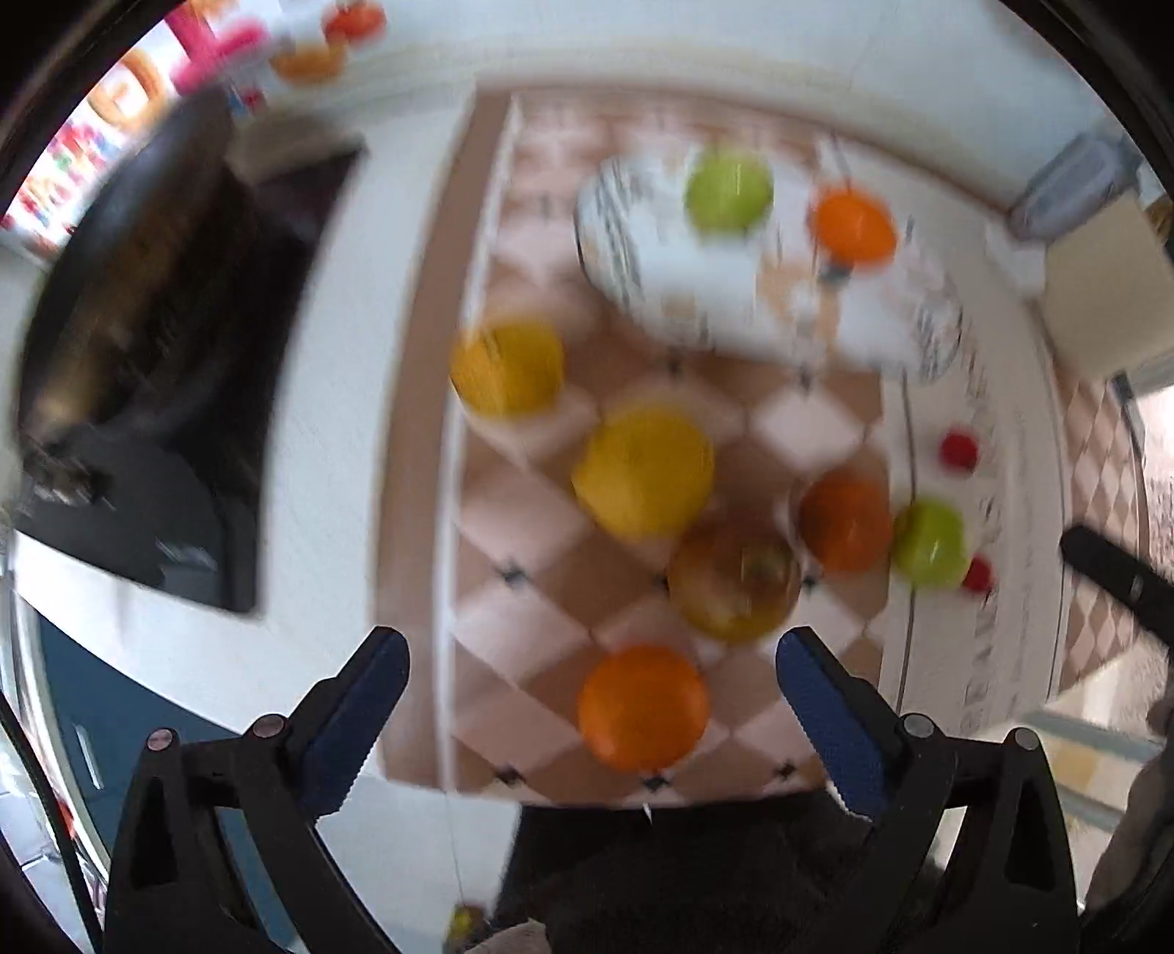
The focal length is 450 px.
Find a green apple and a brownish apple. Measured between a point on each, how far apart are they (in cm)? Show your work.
Green apple: pixel (728, 189), depth ≈ 19.9 cm
Brownish apple: pixel (734, 579), depth ≈ 17.7 cm
Offset in the image plane ≈ 20.6 cm
Depth offset = 19.9 − 17.7 = 2.2 cm
Total distance = √(offset in the image plane² + depth offset²) = √(20.6² + 2.2²) = 20.7 cm
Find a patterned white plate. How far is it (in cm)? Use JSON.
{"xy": [664, 290], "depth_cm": 24.2}
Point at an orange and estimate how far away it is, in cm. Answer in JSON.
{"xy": [852, 225], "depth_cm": 20.6}
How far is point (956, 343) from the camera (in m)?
0.219
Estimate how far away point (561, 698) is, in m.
0.224
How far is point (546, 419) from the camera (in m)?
0.242
